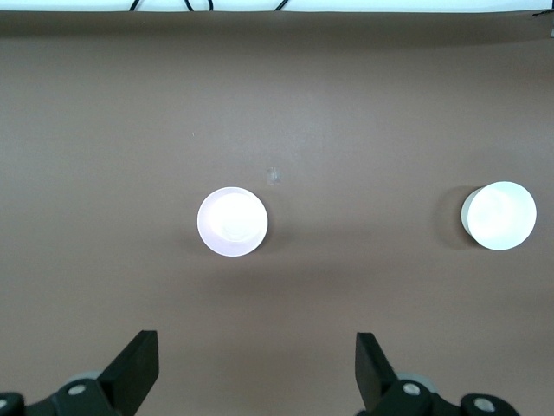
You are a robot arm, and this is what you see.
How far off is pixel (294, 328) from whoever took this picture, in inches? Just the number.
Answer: 24.8
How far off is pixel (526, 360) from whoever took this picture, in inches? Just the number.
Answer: 25.0
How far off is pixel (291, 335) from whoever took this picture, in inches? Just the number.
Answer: 24.8
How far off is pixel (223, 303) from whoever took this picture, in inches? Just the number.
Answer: 24.6
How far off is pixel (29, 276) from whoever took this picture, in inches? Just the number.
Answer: 24.4
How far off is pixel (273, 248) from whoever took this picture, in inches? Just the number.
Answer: 24.2
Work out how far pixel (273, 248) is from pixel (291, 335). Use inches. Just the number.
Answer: 6.7
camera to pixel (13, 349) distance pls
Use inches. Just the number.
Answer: 25.0
